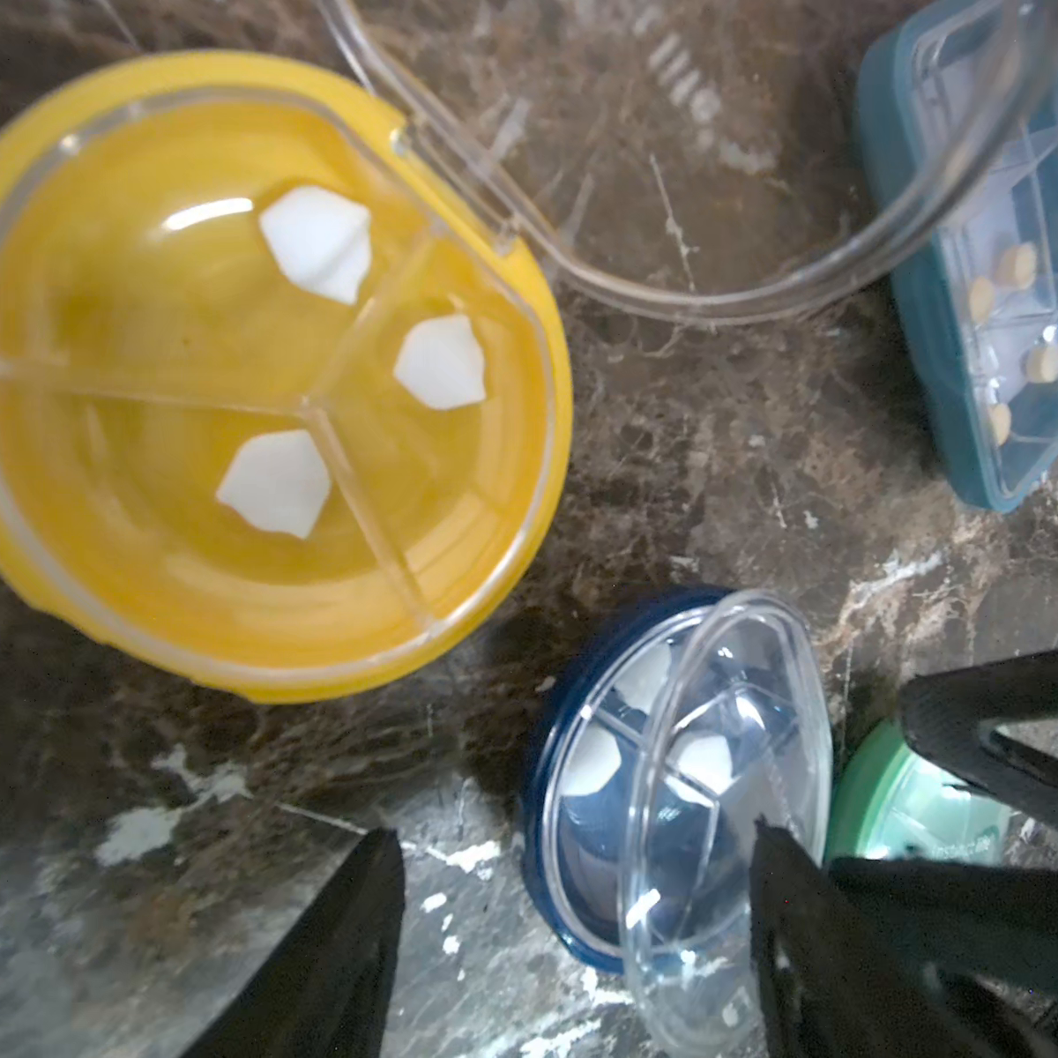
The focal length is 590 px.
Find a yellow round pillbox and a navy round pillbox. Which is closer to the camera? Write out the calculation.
Yellow round pillbox: pixel (238, 383), depth ≈ 8.0 cm
Navy round pillbox: pixel (584, 779), depth ≈ 11.6 cm
Depths: 8.0 < 11.6
Closer to the camera: yellow round pillbox
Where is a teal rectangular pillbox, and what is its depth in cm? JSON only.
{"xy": [988, 303], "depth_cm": 15.6}
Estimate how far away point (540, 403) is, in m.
0.093
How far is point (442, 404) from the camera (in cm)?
9.3
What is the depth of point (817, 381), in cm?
14.4
